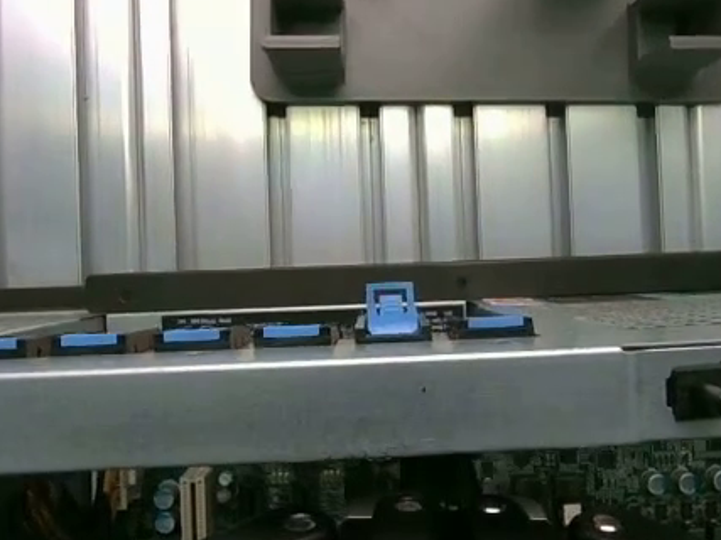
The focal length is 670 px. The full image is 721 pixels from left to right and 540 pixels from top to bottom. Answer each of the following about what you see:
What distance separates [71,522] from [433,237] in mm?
166

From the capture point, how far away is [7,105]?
28.7 cm

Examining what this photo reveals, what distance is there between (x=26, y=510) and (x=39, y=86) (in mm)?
176

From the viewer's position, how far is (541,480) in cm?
26.0

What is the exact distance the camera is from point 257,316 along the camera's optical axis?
26.7 cm

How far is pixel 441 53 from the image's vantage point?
0.28 m

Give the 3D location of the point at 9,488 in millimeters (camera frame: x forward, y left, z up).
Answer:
(207, 106, -66)

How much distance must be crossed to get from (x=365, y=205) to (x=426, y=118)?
4.5 centimetres

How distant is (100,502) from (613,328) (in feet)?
0.58

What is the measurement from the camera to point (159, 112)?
285 millimetres

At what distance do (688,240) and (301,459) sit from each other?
0.23m

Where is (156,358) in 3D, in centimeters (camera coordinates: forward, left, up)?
(12.4, 3.7, -1.6)

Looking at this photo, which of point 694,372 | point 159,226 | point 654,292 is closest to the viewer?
point 694,372

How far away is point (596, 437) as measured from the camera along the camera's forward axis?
4.40 inches

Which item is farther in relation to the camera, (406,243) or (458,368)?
(406,243)

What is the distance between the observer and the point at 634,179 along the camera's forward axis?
0.919 ft

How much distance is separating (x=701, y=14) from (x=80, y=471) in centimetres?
26.8

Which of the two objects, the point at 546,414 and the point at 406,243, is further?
the point at 406,243

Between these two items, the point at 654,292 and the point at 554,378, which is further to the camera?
the point at 654,292

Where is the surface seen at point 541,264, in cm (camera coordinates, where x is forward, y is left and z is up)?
(26.6, -7.3, 0.2)

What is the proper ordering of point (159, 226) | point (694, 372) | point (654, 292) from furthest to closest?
1. point (159, 226)
2. point (654, 292)
3. point (694, 372)

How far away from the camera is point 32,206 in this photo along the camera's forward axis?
11.24 inches

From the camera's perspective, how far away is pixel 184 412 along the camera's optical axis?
0.371 ft
